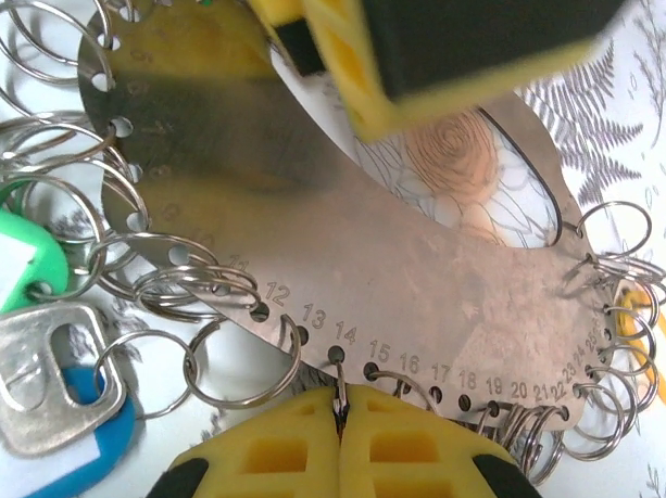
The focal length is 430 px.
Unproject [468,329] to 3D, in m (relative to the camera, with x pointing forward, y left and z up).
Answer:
(0.115, -0.037, -0.022)

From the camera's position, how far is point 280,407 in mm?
79

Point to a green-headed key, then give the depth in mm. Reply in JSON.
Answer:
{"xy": [10, 273], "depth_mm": 76}

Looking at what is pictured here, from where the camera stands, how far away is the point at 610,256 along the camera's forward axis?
159mm

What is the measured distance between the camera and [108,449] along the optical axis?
3.03 inches

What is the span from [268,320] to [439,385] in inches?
1.84

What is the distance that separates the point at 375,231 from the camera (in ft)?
0.37

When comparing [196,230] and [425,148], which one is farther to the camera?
[425,148]

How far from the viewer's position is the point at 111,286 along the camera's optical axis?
0.277ft

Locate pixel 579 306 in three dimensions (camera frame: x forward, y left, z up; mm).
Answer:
(140, -82, -19)

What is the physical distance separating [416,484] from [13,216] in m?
0.08

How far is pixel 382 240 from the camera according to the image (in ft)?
0.37

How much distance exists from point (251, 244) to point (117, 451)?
0.05 metres

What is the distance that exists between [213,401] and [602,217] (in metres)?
0.16

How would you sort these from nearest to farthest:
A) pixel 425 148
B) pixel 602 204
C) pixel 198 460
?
1. pixel 198 460
2. pixel 425 148
3. pixel 602 204

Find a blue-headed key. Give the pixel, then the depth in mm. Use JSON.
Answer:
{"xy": [48, 379], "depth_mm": 76}

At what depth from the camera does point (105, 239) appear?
3.36 inches

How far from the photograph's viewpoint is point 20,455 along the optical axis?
0.237 ft

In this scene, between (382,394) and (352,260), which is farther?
(352,260)

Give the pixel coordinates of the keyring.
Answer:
(418,383)
